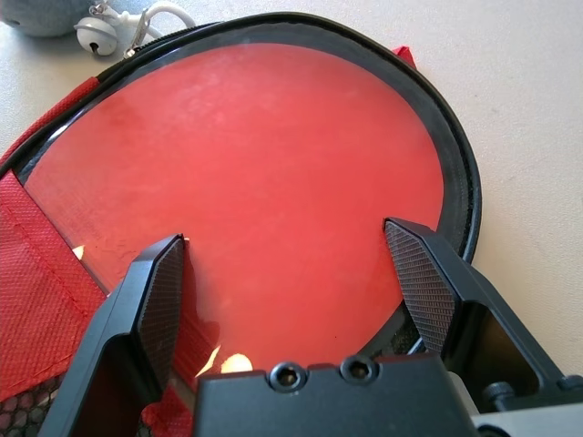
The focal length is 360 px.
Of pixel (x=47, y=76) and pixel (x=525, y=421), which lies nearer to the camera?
pixel (x=525, y=421)
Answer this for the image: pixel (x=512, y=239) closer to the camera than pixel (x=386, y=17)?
yes
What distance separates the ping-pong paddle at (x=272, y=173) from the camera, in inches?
5.3 inches
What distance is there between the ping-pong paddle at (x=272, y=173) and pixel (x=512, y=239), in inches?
4.1 inches
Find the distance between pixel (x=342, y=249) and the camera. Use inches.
4.8 inches
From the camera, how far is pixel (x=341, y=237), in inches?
4.9 inches
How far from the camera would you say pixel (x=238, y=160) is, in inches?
5.3 inches
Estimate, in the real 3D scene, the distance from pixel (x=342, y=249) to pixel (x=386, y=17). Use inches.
6.1 inches
